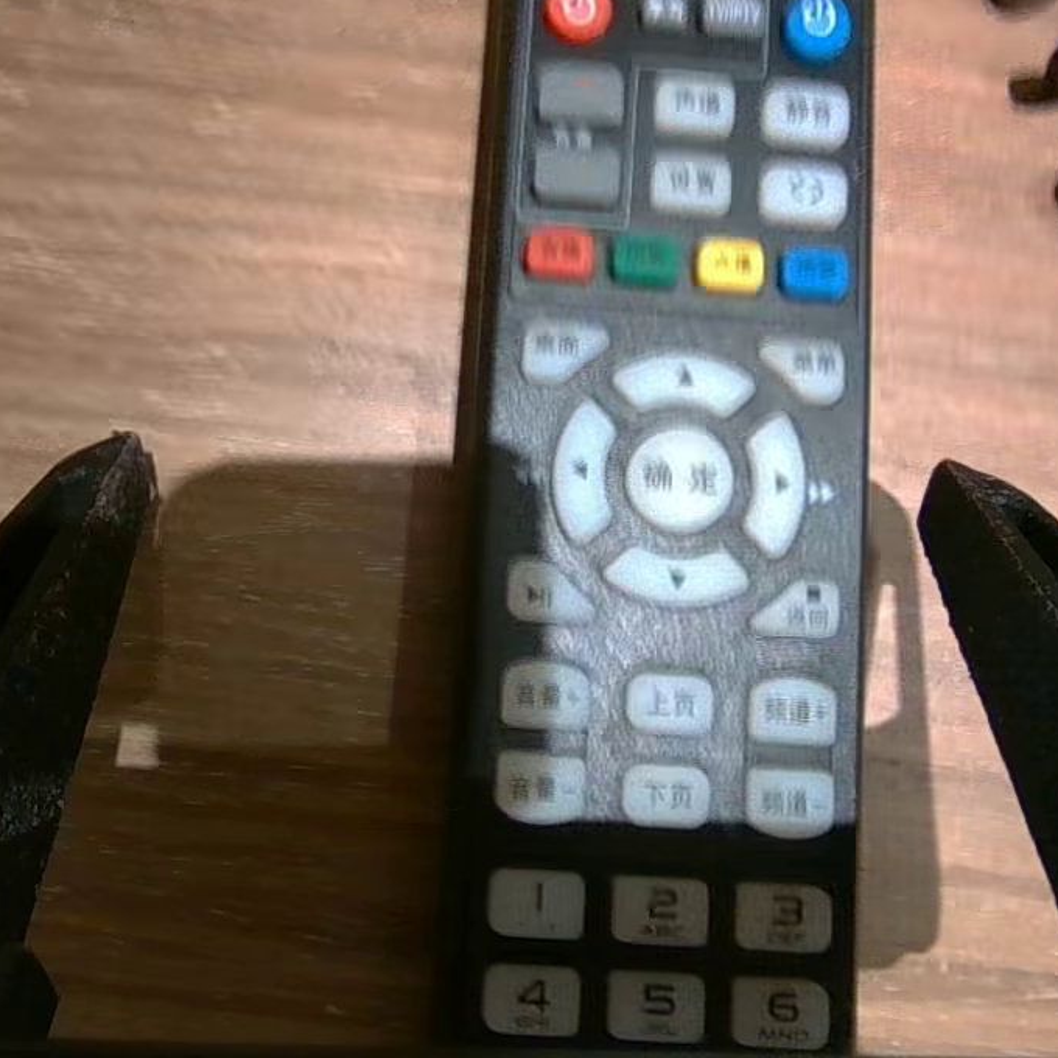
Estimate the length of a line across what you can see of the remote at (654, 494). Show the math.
Physical span ~ 4.7 cm
Edges: (475, 490), (864, 499)
Span in pixels = sqrt((864 - 475)**2 + (499 - 490)**2) = 389 px
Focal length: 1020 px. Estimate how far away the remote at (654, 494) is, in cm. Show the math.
Distance from the camera = focal length * physical span / span in pixels = 1020 * 4.7 / 389 = 12.3 cm
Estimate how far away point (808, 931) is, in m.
0.11
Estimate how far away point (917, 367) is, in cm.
14.6
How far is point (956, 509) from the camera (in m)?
0.09
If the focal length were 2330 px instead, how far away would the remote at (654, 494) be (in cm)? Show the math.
Distance from the camera = focal length * physical span / span in pixels = 2330 * 4.7 / 389 = 28.2 cm
